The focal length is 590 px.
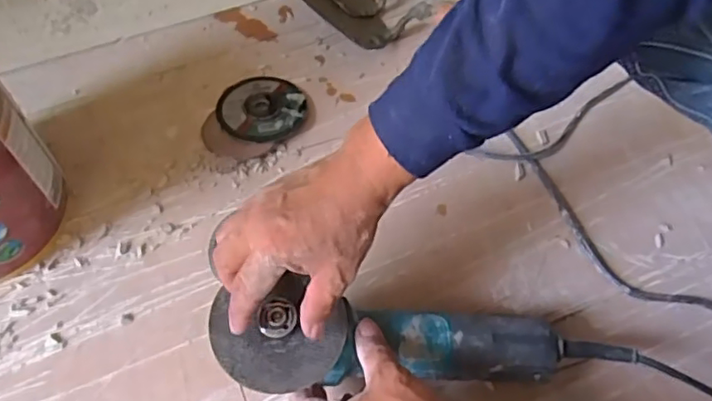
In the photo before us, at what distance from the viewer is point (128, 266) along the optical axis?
0.569 metres

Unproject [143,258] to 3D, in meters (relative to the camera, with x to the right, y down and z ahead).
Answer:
(-0.210, 0.057, 0.574)

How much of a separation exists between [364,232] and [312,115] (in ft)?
0.972

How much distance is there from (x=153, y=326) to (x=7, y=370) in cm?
13.0

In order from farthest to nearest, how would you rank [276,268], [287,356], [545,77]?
1. [287,356]
2. [276,268]
3. [545,77]

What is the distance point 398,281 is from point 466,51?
288mm

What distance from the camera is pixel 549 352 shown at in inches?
19.60

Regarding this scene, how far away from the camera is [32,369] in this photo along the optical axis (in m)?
0.518

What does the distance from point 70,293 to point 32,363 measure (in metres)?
0.067

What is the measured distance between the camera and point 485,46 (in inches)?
13.42

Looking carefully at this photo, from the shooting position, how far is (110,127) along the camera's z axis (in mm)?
645

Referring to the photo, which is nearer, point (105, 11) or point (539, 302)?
point (539, 302)

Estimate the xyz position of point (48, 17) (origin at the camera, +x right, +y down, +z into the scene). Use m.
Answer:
(-0.397, -0.235, 0.731)

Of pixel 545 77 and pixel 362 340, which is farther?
pixel 362 340

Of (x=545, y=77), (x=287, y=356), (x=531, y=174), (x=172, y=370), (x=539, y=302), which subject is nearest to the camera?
(x=545, y=77)

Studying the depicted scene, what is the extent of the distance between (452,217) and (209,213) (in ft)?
0.823

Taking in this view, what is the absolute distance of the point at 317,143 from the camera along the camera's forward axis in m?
0.647

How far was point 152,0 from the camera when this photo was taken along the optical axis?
747mm

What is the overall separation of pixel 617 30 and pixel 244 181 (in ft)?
1.317

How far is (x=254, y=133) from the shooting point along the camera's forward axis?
2.083 feet

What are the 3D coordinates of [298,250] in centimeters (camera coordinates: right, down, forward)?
(-3.8, 3.2, 38.9)

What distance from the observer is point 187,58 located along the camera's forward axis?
2.291 ft

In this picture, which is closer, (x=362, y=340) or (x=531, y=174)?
(x=362, y=340)
